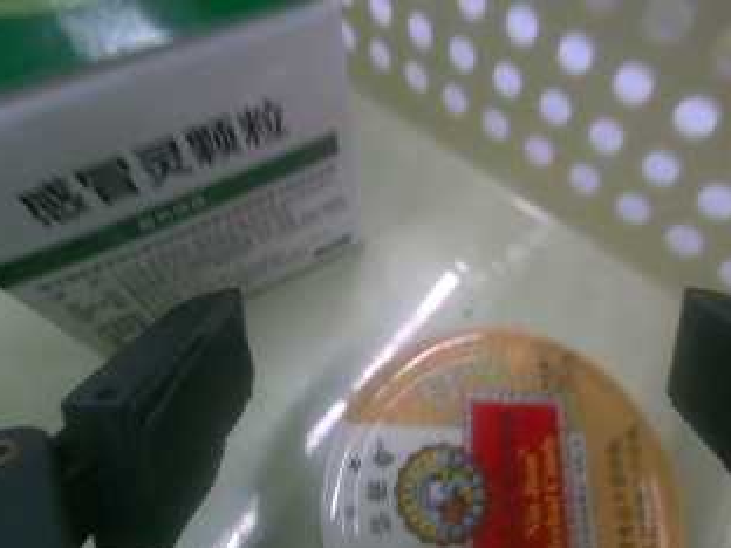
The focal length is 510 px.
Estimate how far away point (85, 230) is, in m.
0.096
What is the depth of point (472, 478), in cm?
9.9
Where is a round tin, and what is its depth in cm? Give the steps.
Position in the image: (500, 462)
Edge pixels: (333, 446), (659, 446)
Size in the image = 659 - 333 = 326 px
Physical size ≈ 6.4 cm
Depth = focal length × physical size / size in the image = 510 × 6.4 / 326 = 10.0 cm
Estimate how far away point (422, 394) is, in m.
0.106
